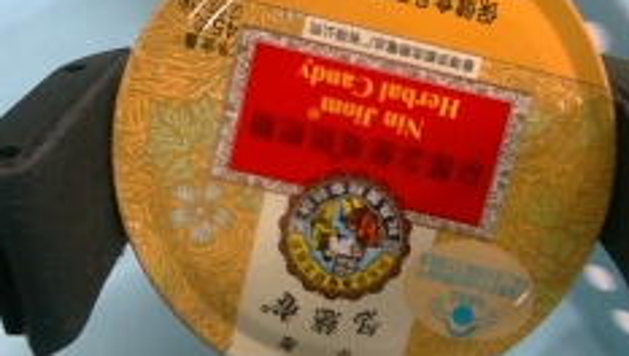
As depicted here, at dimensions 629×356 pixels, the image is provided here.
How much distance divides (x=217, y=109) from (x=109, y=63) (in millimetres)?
24

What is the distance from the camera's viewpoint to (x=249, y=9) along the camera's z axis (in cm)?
7.8

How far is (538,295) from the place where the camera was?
0.279 ft

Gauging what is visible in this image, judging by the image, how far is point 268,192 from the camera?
3.25 inches

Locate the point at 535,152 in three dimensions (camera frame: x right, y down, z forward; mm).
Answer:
(30, -4, 80)

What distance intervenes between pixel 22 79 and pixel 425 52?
145mm

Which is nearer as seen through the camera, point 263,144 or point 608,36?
point 263,144

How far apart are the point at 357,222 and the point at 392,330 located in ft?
0.053

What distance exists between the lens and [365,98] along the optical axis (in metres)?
0.078

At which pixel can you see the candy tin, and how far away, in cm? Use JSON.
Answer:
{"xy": [363, 144], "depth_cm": 8.0}

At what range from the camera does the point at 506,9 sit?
7.6 centimetres

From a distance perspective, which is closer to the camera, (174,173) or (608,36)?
(174,173)

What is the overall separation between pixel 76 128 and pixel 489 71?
0.056 metres

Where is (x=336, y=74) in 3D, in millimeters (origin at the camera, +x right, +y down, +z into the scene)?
(3, -14, 78)

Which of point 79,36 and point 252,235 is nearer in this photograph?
point 252,235

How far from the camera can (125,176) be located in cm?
8.5

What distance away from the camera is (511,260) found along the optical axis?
0.083 m

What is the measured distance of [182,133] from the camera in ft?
0.269
